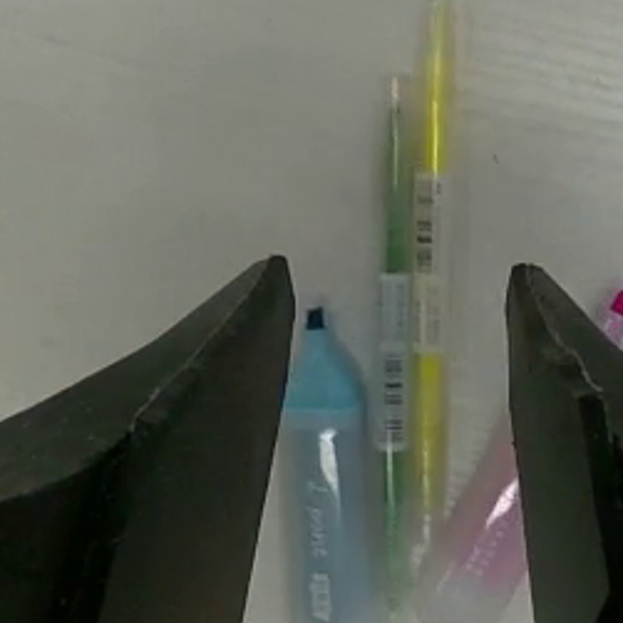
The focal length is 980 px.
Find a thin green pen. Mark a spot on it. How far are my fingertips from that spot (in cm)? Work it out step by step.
Where the fingertips would meet: pixel (396, 287), depth ≈ 14.9 cm
Thin green pen: pixel (390, 435), depth ≈ 26.5 cm
Forward = object depth − fingertip depth = 26.5 − 14.9 = 11.6 cm
Right of the fingertips ≈ -0.6 cm
Down from the fingertips ≈ 5.3 cm
Straight-line distance = √(forward² + right² + down²) = √(11.6² + (-0.6)² + 5.3²) = 12.8 cm
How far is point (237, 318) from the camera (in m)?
0.118
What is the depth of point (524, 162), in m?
0.264
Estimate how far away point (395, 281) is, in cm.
26.6
